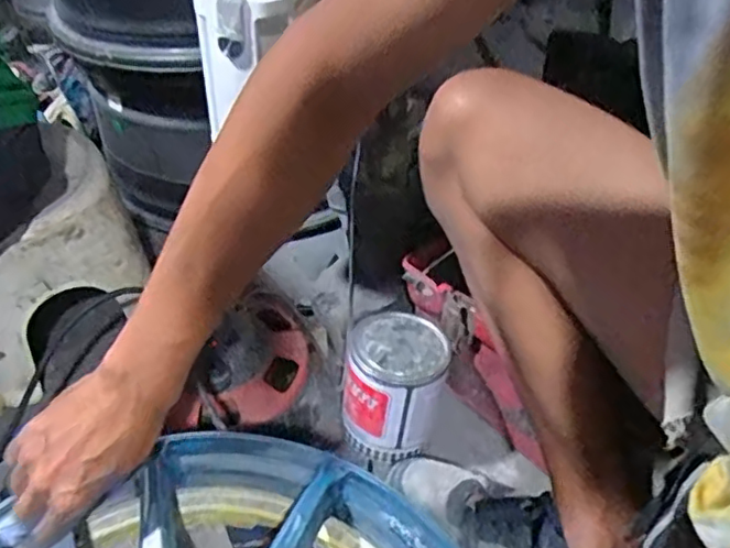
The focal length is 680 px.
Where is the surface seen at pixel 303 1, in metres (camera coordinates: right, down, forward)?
(-0.054, -0.238, 0.584)

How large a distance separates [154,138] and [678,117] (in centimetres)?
78.7

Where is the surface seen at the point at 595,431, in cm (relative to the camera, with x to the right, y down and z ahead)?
(17.5, 12.1, 54.4)

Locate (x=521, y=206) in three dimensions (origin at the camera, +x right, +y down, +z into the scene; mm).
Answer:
(116, -51, 523)

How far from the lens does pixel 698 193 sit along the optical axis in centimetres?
29.2

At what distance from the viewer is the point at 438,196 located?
0.565 m

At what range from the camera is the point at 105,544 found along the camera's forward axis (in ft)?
1.713

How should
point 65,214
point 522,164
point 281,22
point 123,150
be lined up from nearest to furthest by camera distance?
point 522,164 < point 281,22 < point 65,214 < point 123,150

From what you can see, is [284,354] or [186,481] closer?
[186,481]

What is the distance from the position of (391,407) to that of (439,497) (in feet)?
0.314

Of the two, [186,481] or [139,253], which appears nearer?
[186,481]

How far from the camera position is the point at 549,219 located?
0.516m

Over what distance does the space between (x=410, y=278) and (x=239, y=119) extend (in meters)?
0.394

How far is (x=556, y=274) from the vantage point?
1.715ft

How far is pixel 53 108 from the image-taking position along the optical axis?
1.084 metres

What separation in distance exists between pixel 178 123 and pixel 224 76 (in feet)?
1.113

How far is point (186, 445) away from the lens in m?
0.524

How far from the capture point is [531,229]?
1.716 ft

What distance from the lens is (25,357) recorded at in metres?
0.759

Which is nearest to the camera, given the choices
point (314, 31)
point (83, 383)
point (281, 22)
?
point (314, 31)

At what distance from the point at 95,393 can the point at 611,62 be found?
0.567m

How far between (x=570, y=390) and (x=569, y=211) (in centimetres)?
14.0

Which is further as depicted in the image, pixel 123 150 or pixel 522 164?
pixel 123 150
